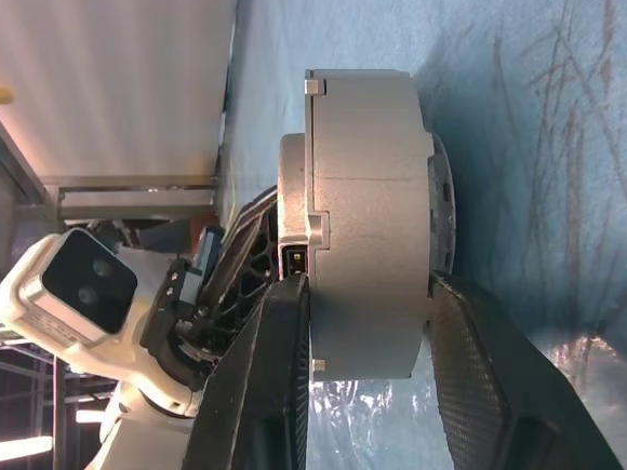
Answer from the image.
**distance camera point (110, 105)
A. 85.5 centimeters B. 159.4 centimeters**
A

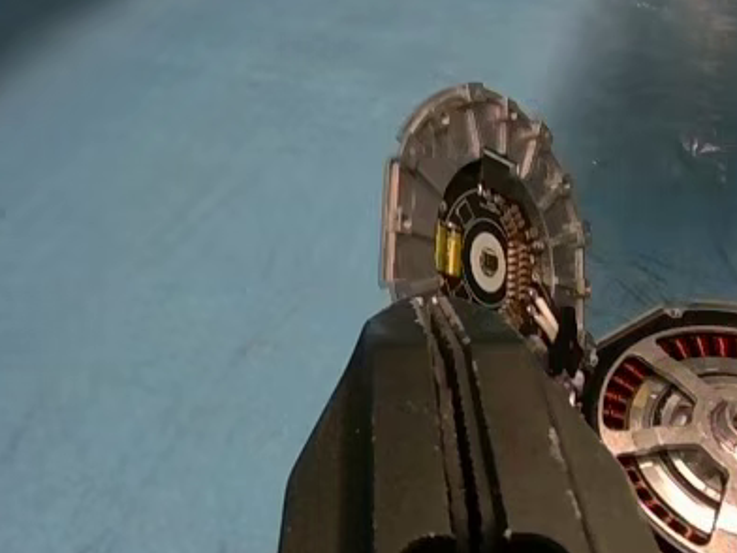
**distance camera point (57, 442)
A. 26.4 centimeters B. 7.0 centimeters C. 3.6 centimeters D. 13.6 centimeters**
A

